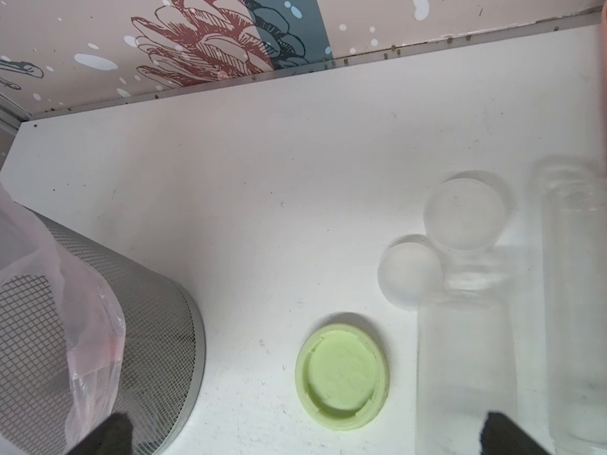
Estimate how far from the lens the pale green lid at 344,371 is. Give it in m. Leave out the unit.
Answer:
0.307
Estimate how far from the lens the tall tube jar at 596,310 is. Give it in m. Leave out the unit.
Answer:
0.266
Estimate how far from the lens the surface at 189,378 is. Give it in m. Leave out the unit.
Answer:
0.338
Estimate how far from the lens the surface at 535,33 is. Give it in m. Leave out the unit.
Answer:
0.377
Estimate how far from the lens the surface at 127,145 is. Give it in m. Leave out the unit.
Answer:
0.528
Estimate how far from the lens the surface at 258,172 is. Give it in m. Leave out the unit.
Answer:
0.425
